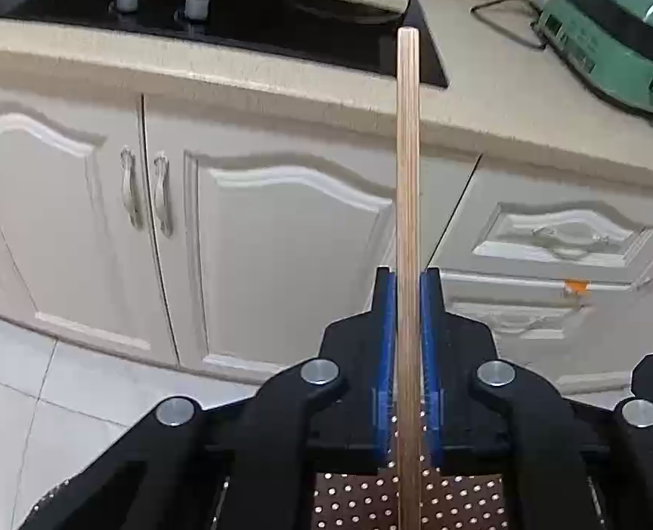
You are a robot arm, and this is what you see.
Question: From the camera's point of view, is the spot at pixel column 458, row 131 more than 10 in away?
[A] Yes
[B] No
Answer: A

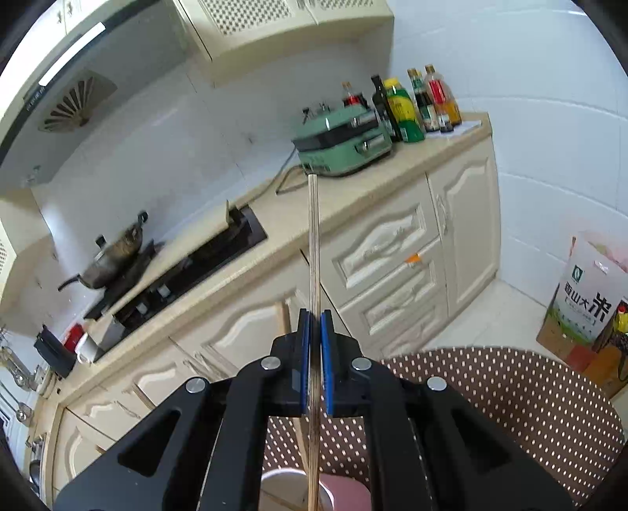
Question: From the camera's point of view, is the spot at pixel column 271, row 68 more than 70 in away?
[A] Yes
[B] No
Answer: B

